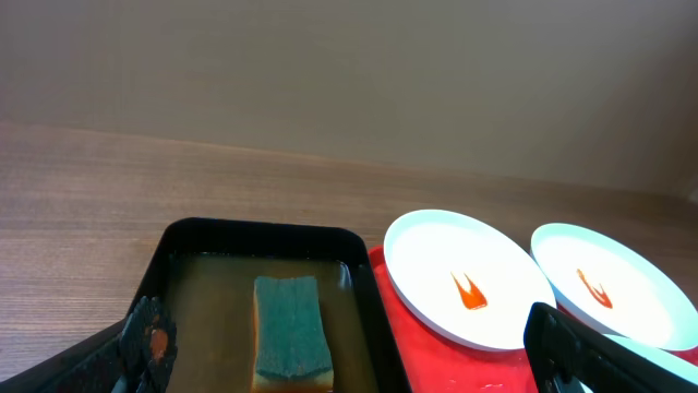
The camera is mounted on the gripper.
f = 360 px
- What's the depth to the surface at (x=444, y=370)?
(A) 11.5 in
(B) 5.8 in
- (A)
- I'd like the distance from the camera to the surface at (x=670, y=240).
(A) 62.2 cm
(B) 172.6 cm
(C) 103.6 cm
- (A)
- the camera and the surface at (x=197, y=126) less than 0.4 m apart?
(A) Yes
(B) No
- (B)
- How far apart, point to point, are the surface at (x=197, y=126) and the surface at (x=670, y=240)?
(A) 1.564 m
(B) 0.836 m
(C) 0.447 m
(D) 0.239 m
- (B)
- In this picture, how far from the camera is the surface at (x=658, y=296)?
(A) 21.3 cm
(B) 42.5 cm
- (B)
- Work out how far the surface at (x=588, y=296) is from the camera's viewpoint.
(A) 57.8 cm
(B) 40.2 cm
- (B)
